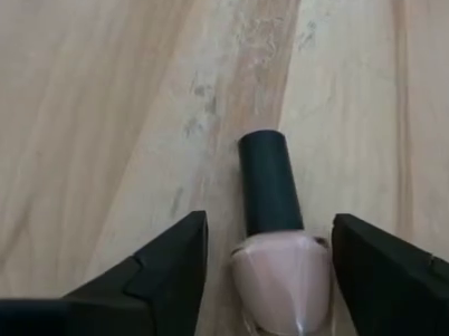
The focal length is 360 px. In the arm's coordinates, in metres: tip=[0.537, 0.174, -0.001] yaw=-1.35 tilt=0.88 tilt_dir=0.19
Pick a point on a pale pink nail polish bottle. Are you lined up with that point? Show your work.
Pale pink nail polish bottle: pixel (280, 279)
Going straight down, the gripper lands at: (266, 224)
Offset right in the picture ≈ 0.001 m
Offset up in the picture ≈ -0.020 m
Picture right, in the arm's axes = (cos(yaw), sin(yaw)) = (cos(-1.35), sin(-1.35)) = (0.219, -0.976)
Picture up, in the arm's axes = (-sin(yaw), cos(yaw)) = (0.976, 0.219)
Move = offset right × picture right + offset up × picture up = 0.001 × (0.219, -0.976) + (-0.020) × (0.976, 0.219) = (-0.019, -0.005) m
Target = tip + move = (0.537, 0.174) + (-0.019, -0.005) = (0.518, 0.169) m
Distance to move = √((-0.019)² + (-0.005)²) = 0.01965 m
Lined up (within 0.02 m)? 0.01965 < 0.02, so yes
